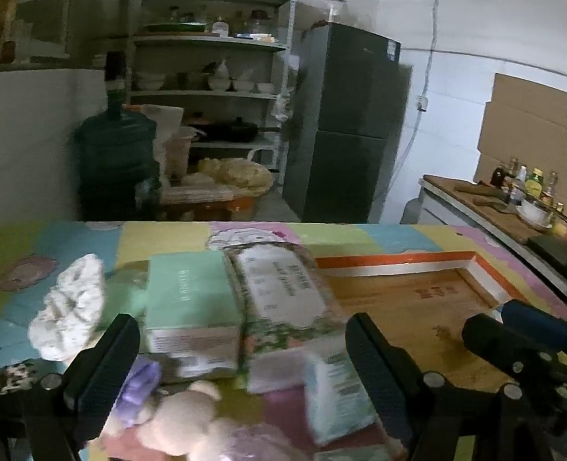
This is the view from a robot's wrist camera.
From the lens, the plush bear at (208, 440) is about 14.0 centimetres away.
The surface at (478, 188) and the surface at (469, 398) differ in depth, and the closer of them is the surface at (469, 398).
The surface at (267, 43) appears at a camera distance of 169.6 centimetres.
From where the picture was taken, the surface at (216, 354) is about 20.2 centimetres away.
